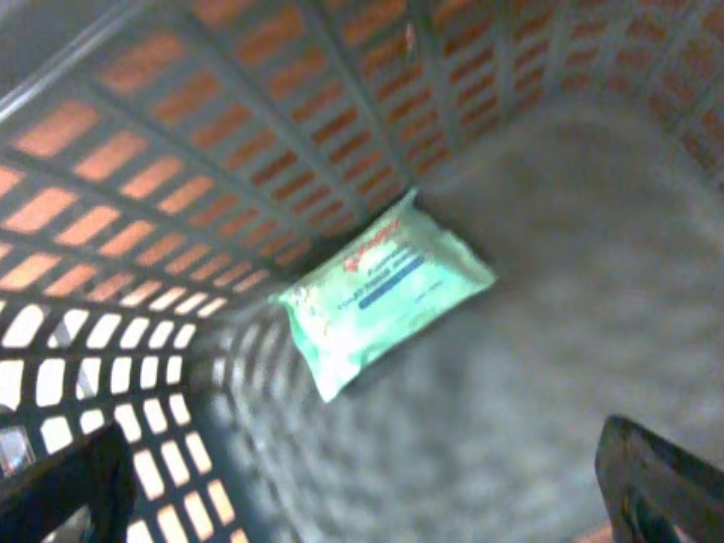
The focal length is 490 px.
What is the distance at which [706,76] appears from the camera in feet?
0.776

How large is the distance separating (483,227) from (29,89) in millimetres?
249

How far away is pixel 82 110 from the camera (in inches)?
6.24

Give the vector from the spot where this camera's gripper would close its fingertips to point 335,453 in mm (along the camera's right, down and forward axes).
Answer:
(-18, 88, 234)

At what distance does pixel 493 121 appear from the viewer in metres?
0.297

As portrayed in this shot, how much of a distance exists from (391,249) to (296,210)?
0.067 meters

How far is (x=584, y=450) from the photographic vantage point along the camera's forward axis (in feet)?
0.949

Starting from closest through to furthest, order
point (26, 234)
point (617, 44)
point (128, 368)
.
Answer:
point (26, 234)
point (617, 44)
point (128, 368)

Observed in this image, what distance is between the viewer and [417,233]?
0.313m

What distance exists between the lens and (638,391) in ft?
0.936

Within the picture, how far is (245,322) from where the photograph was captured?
35.8 cm

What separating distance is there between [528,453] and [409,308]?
4.51 inches

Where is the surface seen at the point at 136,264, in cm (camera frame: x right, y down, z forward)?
(-11.4, -0.3, 24.8)

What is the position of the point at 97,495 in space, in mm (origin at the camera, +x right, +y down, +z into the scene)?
(-47, 39, 86)

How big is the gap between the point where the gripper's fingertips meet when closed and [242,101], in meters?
0.144

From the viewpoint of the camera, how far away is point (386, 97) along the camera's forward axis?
0.227m

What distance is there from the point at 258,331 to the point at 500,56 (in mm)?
236

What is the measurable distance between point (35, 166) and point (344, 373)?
0.642ft

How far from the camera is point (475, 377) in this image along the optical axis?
1.019 ft

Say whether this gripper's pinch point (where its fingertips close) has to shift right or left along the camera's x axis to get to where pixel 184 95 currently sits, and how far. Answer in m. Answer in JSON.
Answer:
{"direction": "left", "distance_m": 0.063}

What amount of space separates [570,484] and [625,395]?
62 millimetres

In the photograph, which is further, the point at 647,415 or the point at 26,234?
the point at 647,415

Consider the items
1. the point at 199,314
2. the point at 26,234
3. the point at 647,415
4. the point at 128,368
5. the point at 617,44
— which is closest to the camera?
the point at 26,234

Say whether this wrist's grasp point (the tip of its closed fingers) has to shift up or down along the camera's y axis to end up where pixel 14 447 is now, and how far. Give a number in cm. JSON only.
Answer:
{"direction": "down", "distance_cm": 4.8}

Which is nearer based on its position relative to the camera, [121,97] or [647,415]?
[121,97]

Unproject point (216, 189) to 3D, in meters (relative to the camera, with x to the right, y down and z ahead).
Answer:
(-0.068, -0.038, 0.229)

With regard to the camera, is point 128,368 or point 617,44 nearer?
point 617,44
